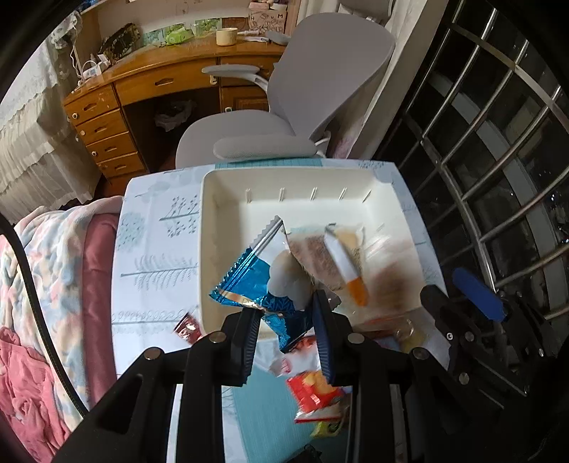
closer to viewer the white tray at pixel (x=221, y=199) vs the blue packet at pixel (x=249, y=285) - the blue packet
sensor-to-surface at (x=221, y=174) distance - 32.1 centimetres
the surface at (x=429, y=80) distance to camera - 40.9 centimetres
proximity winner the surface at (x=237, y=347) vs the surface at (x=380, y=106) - the surface at (x=237, y=347)
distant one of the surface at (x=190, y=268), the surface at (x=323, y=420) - the surface at (x=190, y=268)
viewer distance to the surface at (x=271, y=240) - 11.0 centimetres
